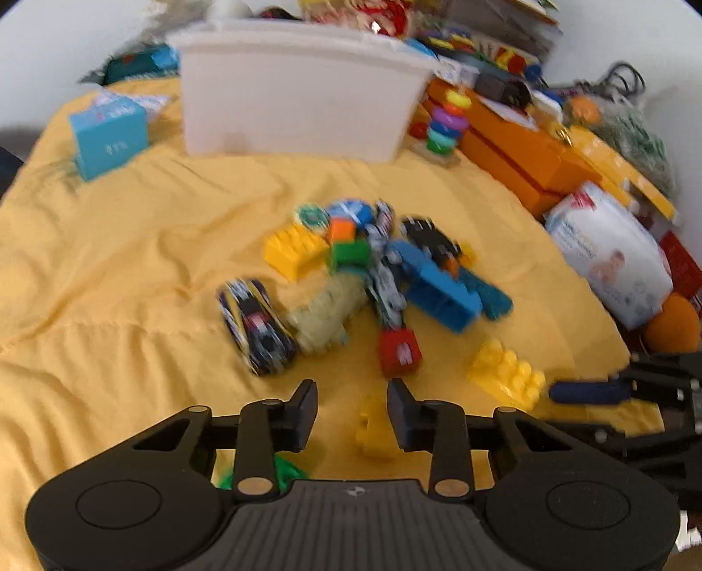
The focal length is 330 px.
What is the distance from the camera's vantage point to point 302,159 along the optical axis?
0.338 m

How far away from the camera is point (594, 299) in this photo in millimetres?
284

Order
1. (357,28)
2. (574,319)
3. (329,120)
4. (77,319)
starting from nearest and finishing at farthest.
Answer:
(77,319) < (574,319) < (329,120) < (357,28)

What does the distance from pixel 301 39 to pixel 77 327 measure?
28.4cm

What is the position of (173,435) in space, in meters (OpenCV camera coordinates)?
(-0.051, 0.042, 0.078)

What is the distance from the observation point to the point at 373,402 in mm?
165

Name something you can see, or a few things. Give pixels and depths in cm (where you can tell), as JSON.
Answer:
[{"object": "green brick", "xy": [282, 473]}, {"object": "small yellow brick", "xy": [375, 435], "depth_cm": 15.2}]

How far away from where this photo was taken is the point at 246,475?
6.0 cm

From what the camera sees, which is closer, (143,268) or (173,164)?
(143,268)

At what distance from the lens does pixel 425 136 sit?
0.450m

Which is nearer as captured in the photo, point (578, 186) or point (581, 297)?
point (581, 297)

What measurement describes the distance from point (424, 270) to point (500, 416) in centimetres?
14.5

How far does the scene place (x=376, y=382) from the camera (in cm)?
18.6

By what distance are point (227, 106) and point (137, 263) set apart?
7.28 inches

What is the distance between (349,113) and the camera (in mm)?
318

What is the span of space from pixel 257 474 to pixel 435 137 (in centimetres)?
44.5

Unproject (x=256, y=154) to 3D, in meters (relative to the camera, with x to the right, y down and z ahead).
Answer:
(-0.101, -0.141, 0.330)

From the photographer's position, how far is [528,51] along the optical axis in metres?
0.520
